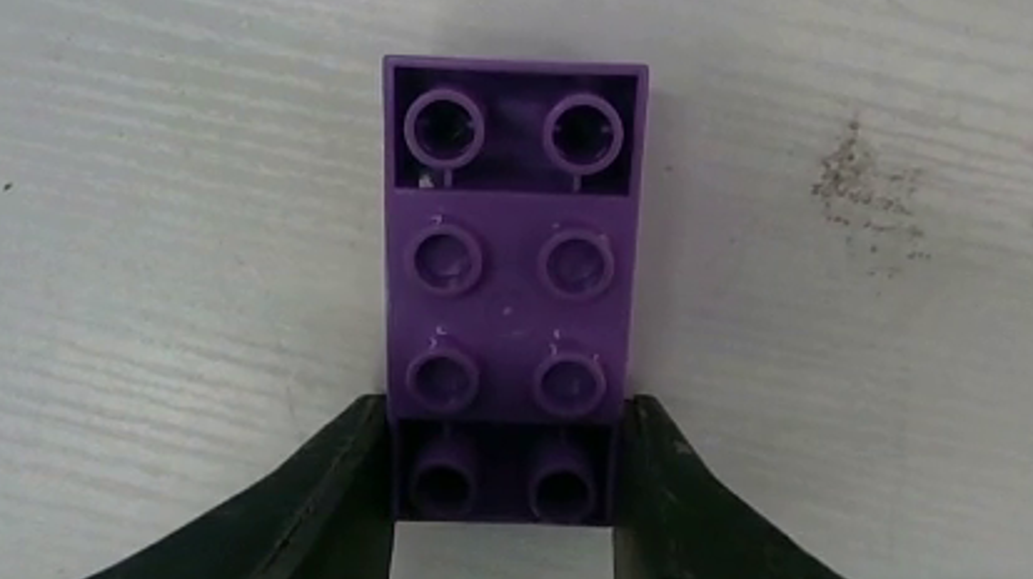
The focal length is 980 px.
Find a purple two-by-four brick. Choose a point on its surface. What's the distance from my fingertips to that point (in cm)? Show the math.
Where the fingertips would meet: pixel (492, 421), depth ≈ 14.9 cm
Purple two-by-four brick: pixel (515, 155), depth ≈ 12.4 cm
Ahead = object depth - fingertip depth = 12.4 - 14.9 = -2.5 cm
Right of the fingertips ≈ 0.4 cm
Down from the fingertips ≈ -3.6 cm
Total distance = sqrt(ahead^2 + right^2 + down^2) = sqrt((-2.5)^2 + 0.4^2 + (-3.6)^2) = 4.4 cm
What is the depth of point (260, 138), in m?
0.137
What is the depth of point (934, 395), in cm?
14.9
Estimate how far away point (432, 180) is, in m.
0.125
